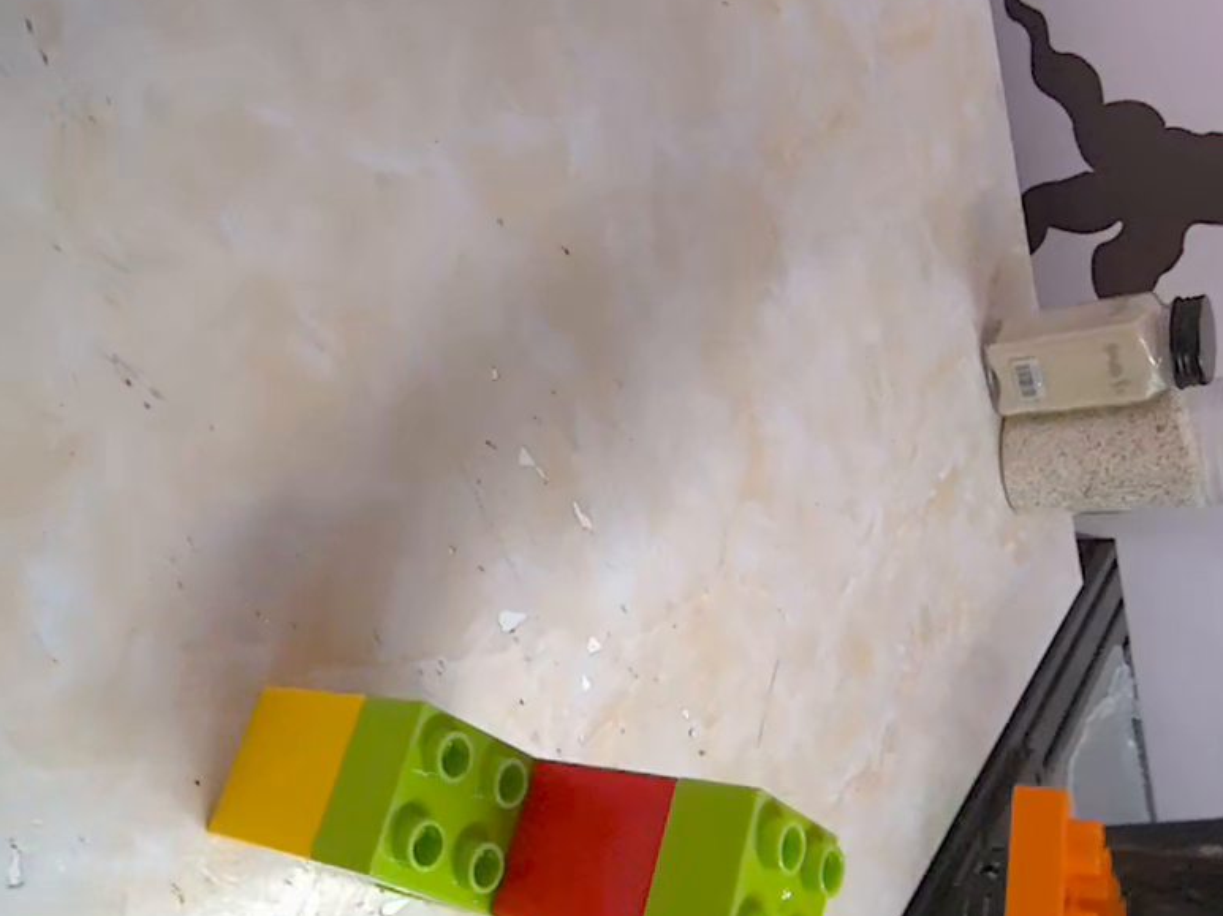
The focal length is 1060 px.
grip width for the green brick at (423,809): 37mm
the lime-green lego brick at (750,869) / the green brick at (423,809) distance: 63mm
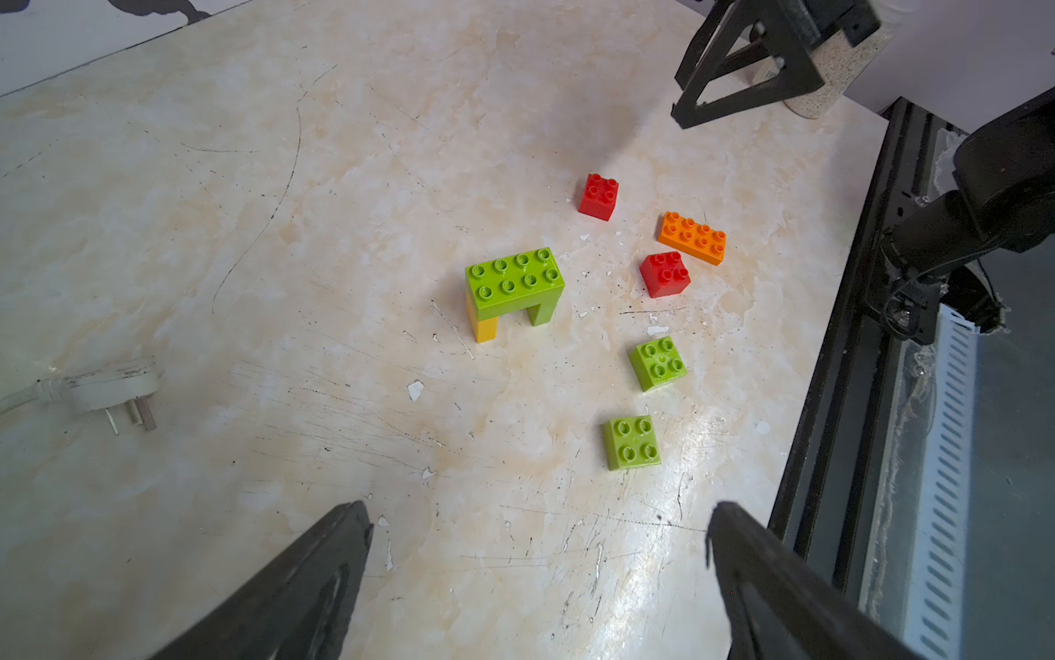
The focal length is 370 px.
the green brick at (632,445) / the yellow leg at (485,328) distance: 130mm
